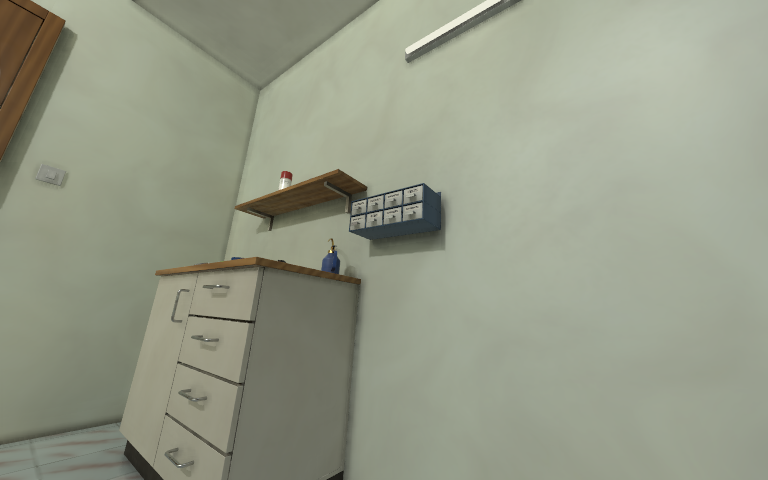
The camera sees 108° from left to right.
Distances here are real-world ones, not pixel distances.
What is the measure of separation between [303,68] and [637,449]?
8.399ft

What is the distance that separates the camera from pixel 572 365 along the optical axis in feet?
2.44

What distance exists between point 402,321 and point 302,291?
15.30 inches

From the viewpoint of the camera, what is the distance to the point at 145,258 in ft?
5.64

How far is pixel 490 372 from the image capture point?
2.800 ft

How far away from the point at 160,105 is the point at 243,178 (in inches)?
25.92

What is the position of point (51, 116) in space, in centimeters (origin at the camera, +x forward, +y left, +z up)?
(147.3, 173.5, 64.4)

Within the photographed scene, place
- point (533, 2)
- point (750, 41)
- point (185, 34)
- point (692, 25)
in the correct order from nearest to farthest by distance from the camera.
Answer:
point (750, 41) → point (692, 25) → point (533, 2) → point (185, 34)

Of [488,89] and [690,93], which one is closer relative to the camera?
[690,93]

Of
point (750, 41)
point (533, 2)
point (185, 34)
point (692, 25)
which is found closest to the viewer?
point (750, 41)

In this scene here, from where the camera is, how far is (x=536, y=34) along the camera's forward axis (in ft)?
3.42

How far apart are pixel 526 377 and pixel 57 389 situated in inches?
83.63

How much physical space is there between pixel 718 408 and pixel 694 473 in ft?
0.47

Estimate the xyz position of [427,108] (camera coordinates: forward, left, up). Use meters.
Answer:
(1.269, -0.196, 0.591)

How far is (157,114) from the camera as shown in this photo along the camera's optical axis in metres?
1.85

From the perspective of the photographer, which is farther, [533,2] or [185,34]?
[185,34]

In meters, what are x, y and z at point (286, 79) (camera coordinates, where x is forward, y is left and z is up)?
(2.225, 0.769, 1.265)

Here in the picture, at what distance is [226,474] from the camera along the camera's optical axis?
2.445 feet

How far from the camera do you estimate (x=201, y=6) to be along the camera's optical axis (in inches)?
71.55

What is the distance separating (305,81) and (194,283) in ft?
5.24

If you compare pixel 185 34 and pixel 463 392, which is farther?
pixel 185 34

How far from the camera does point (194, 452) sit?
2.748 feet

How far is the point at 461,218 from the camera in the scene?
103.6cm
